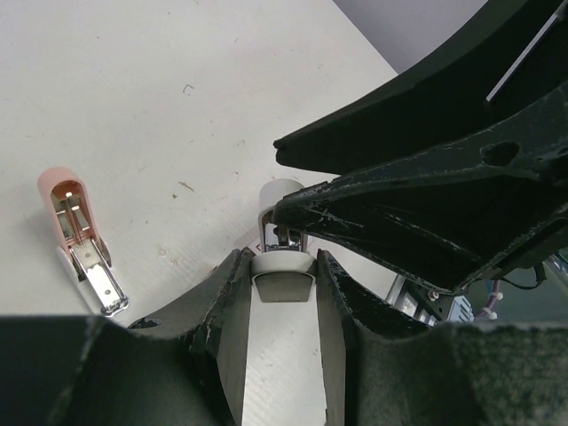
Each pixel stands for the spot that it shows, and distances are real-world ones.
distance between pixel (390, 287) and pixel (473, 161) ... 0.322 m
pixel (437, 336) depth estimate ... 0.033 m
depth at pixel (190, 315) ... 0.080 m
pixel (229, 270) depth estimate ... 0.116 m
pixel (390, 287) distance from lens ... 0.403 m
farther one between pixel (389, 184) and pixel (107, 263) ... pixel (107, 263)
